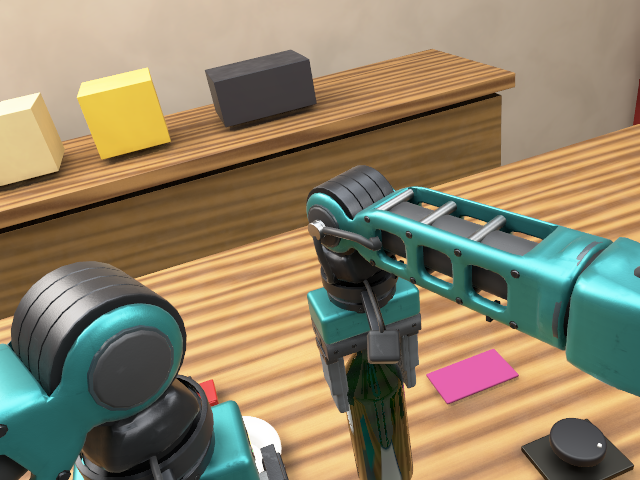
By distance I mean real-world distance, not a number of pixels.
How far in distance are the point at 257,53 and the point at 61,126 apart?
89.9 centimetres

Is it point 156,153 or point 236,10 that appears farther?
point 236,10

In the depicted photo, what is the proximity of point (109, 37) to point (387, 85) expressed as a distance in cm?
115.9

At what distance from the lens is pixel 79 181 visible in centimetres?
159.1

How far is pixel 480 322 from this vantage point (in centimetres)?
97.9

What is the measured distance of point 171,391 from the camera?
0.254m

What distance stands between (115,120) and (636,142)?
152.7 cm

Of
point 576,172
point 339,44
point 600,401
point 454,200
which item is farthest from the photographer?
point 339,44

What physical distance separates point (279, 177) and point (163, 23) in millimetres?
976

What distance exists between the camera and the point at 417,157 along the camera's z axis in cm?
188.5

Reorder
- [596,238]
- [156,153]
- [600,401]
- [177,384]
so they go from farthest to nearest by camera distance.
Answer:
1. [156,153]
2. [600,401]
3. [596,238]
4. [177,384]

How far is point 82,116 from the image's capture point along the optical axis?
7.441 feet

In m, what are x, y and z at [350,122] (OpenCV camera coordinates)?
(0.098, -0.376, 1.701)

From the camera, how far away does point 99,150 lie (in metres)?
1.652

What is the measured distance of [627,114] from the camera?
321.3cm

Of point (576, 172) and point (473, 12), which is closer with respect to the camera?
point (576, 172)

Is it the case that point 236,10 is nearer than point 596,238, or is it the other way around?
point 596,238

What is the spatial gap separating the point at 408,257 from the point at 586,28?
305.7 centimetres

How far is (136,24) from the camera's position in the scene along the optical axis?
2.177 metres

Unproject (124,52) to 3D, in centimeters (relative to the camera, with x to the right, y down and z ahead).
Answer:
(-81.2, -77.9, 220.9)

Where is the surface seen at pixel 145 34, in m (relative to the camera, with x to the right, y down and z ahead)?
(-0.723, -0.851, 2.204)

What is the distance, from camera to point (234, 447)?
288mm

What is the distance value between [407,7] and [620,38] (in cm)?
133.6
